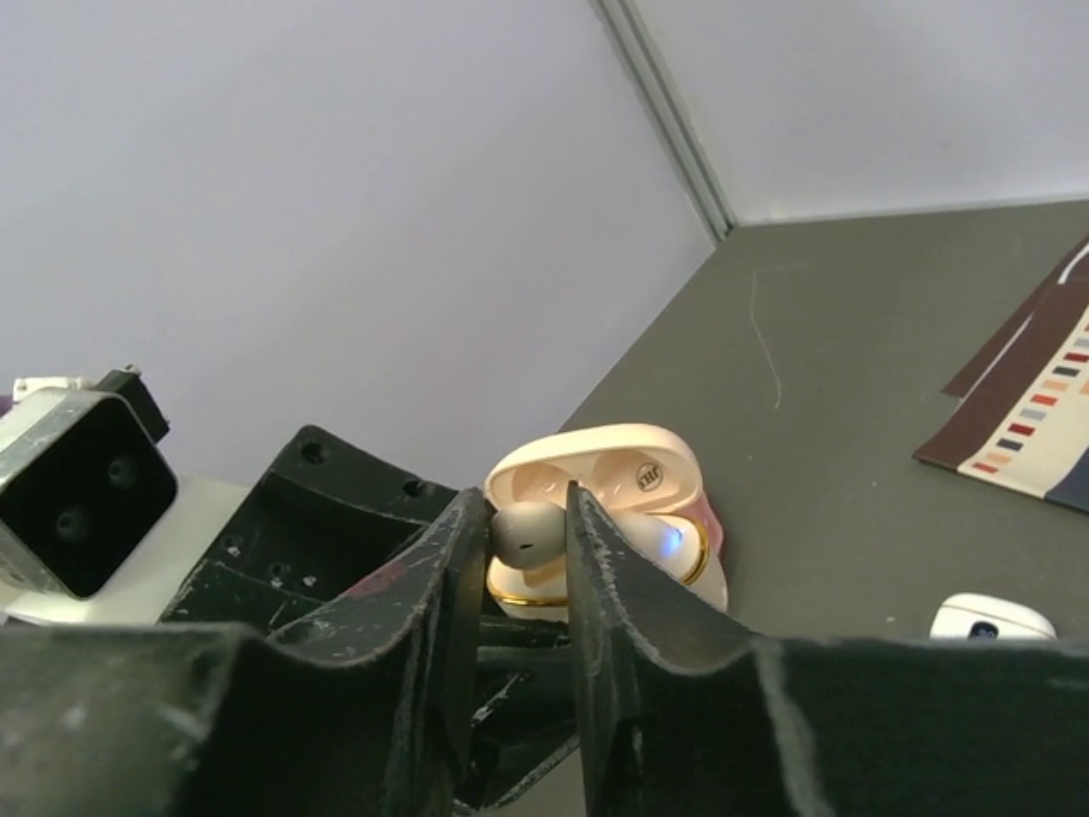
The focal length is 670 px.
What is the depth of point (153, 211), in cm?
54.1
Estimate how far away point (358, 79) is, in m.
0.61
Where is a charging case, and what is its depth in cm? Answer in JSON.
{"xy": [637, 467], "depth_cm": 15.6}
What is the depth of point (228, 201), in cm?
57.0
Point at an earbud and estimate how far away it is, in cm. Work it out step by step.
Position in the image: (528, 528)
Endpoints: (529, 501), (529, 569)
Apparent span = 569 - 501 = 68 px
Physical span: about 1.5 cm
Distance from the camera = focal length * physical span / apparent span = 670 * 1.5 / 68 = 14.8 cm
